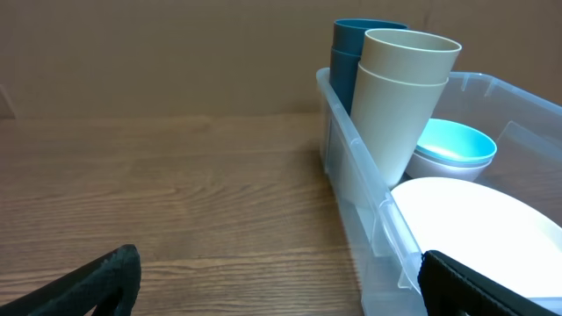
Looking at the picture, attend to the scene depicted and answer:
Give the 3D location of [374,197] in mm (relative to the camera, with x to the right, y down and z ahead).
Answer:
(61, 25, 189)

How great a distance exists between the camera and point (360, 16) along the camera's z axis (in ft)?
1.774

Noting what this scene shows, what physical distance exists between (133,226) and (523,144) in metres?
0.508

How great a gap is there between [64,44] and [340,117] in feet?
1.704

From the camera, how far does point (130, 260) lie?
0.089 meters

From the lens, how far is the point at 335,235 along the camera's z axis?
1.083 feet

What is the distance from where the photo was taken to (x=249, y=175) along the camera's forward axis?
425mm

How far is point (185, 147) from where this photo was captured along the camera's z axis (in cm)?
49.0

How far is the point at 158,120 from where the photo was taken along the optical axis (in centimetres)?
57.4

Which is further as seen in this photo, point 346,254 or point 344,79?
point 344,79

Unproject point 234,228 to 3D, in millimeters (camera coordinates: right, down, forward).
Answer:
(-56, 82, 334)

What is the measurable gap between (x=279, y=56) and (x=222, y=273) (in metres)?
0.425

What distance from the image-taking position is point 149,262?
11.41 inches

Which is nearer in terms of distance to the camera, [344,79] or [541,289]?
[541,289]

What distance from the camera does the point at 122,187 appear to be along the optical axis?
391 millimetres

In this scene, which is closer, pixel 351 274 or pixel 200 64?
pixel 351 274

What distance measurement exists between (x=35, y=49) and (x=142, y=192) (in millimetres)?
368

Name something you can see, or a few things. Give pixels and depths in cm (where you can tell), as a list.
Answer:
- beige cup (399,96): 27.3 cm
- container (369,211)
